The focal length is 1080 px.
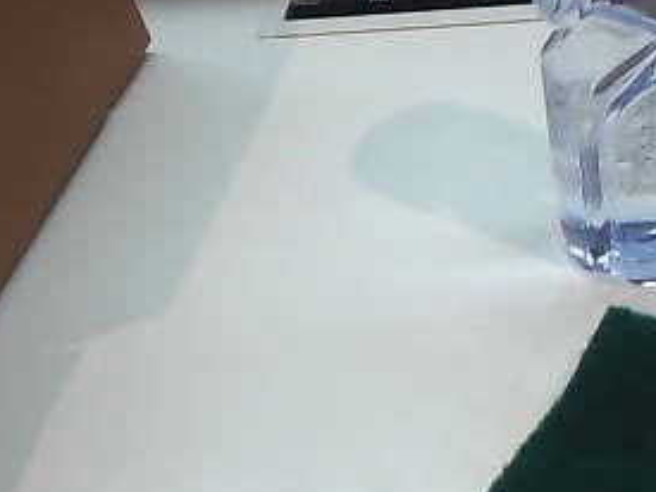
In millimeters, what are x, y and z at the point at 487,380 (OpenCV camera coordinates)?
(56, 47, 377)

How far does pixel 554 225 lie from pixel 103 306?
0.19 m

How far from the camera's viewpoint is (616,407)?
12.64 inches

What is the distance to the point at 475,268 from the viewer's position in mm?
420

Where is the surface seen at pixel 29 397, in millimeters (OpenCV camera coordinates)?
(-112, 58, 426)

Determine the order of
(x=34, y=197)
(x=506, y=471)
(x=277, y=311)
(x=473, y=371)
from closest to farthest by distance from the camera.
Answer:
(x=506, y=471) < (x=473, y=371) < (x=277, y=311) < (x=34, y=197)

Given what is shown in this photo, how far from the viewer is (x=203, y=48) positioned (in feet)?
1.95

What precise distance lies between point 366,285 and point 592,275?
0.09 meters

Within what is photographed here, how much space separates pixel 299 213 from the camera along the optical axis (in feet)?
1.54

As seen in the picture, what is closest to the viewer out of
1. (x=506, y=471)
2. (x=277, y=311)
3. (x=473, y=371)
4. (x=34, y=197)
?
(x=506, y=471)

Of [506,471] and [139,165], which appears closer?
[506,471]

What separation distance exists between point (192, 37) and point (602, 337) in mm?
340

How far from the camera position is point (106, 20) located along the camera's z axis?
55.7 cm

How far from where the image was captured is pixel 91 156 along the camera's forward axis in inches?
21.24

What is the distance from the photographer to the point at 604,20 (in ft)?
1.06

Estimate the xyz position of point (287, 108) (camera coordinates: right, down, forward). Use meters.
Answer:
(-0.019, -0.066, 0.533)

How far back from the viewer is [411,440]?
0.36m

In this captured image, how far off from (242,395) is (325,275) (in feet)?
0.21

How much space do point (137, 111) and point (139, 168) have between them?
5.0 cm

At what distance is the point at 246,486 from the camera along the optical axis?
1.209 ft

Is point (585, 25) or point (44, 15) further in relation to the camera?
point (44, 15)

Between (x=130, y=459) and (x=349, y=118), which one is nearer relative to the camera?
(x=130, y=459)

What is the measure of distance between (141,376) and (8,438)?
5.2 cm
